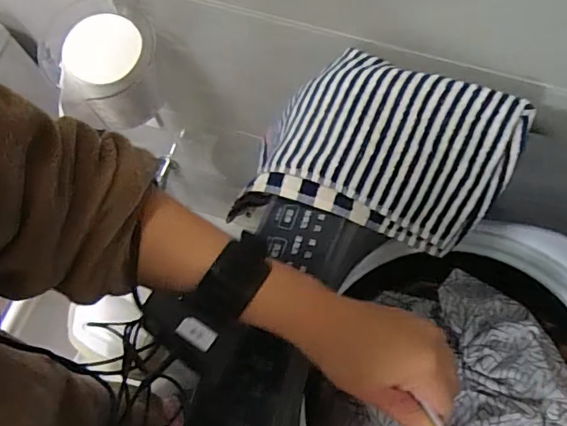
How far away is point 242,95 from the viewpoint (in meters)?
0.702

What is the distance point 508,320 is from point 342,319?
34.7 cm

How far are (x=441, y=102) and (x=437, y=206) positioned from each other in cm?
9.2

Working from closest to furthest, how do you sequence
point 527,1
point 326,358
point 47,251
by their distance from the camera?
point 47,251
point 326,358
point 527,1

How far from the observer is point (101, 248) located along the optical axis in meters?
0.315

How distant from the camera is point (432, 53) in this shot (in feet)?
1.679

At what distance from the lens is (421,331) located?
32.6 cm

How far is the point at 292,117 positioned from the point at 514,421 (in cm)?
37.2

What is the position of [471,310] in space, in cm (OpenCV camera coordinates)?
(21.9, 11.4, 59.6)

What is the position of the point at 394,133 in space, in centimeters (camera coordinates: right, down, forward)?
(9.9, -7.1, 45.1)

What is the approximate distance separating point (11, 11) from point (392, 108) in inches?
22.00

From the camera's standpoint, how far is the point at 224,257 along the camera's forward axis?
1.101 ft

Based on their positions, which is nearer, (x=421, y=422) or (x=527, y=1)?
(x=421, y=422)

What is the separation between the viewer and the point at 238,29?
1.859 feet

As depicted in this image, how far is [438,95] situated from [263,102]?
0.303 metres

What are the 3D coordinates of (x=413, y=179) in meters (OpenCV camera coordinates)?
(0.115, -0.030, 0.449)

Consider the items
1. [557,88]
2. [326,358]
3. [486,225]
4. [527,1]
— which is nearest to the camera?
[326,358]

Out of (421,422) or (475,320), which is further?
(475,320)

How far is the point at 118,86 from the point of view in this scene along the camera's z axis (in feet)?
1.755

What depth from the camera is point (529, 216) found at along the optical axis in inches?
19.53

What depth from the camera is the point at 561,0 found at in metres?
0.416

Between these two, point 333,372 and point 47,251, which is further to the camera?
point 333,372

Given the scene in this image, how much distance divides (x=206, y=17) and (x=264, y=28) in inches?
2.82
